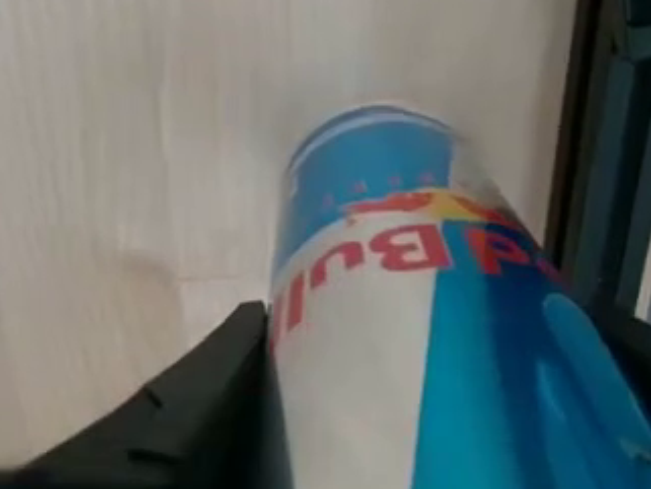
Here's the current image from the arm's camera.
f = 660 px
ok so the blue-and-silver can at (420,374) and the spot at (627,276), which one is further away from the camera in this shot

The spot at (627,276) sits farther back.

Between the spot at (542,299) and the blue-and-silver can at (420,374), what's the distance, in inches?

Approximately 0.9 inches.

Need depth of the spot at (542,299) from the camera. (Unit: inches)

Somewhere near 3.3 inches.

how far the spot at (114,39) from the spot at (627,276)
(Unit: inches)

Just about 5.7 inches.

What depth would a depth sensor at the camera report for the spot at (579,416), in inches?

It's roughly 2.6 inches from the lens.

Q: distance between the spot at (579,416) and the spot at (286,136), in inches?

Roughly 4.6 inches in a straight line.

Which is nearest the camera out of the spot at (286,136) and the spot at (380,350)?

Looks like the spot at (380,350).

